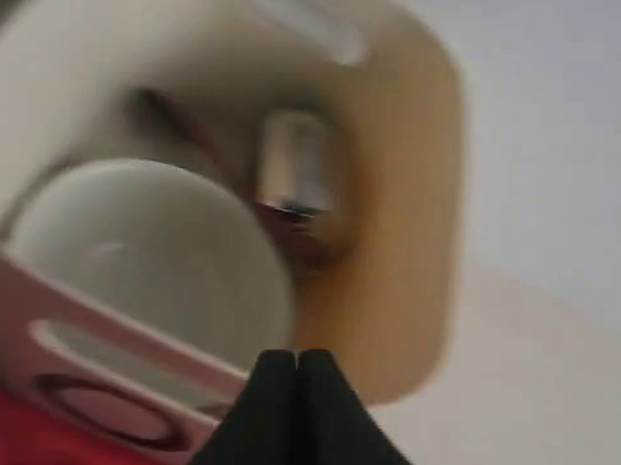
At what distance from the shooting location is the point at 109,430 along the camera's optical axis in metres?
0.272

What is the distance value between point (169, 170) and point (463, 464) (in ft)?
0.767

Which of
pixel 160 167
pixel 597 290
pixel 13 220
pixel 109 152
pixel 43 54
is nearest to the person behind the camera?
pixel 43 54

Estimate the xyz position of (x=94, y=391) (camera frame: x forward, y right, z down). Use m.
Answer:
(0.238, -0.081, 0.059)

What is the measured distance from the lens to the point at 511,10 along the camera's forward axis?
1.085 feet

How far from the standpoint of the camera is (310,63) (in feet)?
1.238

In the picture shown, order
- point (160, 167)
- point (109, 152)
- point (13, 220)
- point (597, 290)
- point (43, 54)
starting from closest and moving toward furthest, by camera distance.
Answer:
1. point (43, 54)
2. point (13, 220)
3. point (160, 167)
4. point (109, 152)
5. point (597, 290)

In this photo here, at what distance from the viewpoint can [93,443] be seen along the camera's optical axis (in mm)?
281

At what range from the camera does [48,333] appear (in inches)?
8.59

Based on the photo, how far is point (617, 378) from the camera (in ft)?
1.502

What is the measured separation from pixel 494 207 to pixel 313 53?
158 millimetres

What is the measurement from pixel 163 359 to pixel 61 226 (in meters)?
0.143

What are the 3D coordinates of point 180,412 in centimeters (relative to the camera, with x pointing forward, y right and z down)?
(22.8, -4.7, 6.5)

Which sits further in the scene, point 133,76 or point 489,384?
point 489,384

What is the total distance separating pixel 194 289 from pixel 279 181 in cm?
7.7

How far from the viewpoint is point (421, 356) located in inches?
9.05

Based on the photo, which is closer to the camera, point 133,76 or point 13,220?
point 13,220

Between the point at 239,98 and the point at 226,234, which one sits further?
the point at 239,98

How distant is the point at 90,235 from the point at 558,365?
12.50 inches

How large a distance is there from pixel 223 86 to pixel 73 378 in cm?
22.3

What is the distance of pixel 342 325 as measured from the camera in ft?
1.042

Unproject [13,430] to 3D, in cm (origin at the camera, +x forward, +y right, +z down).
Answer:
(27.0, -12.6, 8.5)

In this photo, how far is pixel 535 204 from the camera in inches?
16.26
